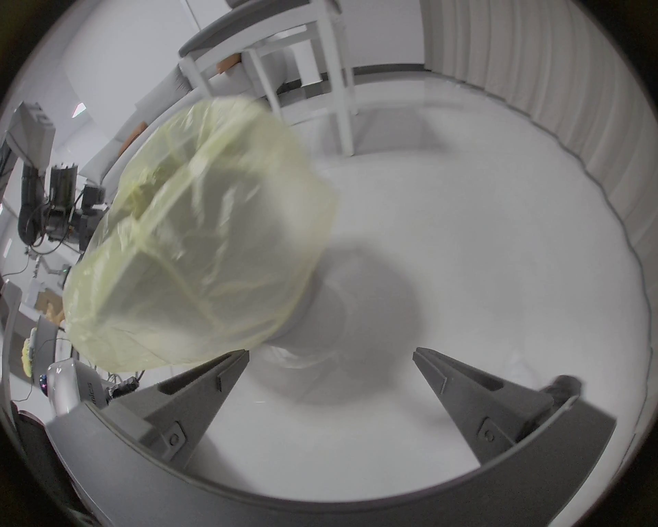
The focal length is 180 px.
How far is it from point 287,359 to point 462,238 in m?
0.356

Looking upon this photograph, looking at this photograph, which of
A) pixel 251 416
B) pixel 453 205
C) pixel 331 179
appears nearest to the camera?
pixel 251 416

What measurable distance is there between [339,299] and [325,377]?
118 millimetres

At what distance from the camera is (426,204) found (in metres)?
0.319

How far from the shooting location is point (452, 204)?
0.305 metres

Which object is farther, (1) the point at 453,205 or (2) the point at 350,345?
(1) the point at 453,205

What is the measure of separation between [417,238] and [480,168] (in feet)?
1.036

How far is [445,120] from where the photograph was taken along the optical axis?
18.80 inches

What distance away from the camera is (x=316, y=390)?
0.216 metres

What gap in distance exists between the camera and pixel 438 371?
6.7 centimetres

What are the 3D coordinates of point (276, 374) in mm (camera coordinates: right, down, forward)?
(-79, 167, 237)

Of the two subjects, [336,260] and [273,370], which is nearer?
[273,370]

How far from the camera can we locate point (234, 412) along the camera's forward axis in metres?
0.214

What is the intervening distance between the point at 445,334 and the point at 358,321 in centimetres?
12.8

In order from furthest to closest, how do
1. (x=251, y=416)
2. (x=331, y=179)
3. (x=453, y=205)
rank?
(x=331, y=179), (x=453, y=205), (x=251, y=416)

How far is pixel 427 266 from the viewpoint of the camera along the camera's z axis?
26.4cm

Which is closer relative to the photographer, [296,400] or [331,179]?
[296,400]

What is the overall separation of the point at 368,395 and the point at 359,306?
12.7 cm

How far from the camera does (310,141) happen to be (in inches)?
21.92

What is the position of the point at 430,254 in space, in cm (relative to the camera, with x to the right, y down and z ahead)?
(17.1, -1.7, 27.2)

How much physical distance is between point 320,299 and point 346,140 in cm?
41.1

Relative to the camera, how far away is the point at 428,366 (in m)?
0.075

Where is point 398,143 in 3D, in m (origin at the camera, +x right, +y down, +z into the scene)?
(0.207, -0.357, 0.442)
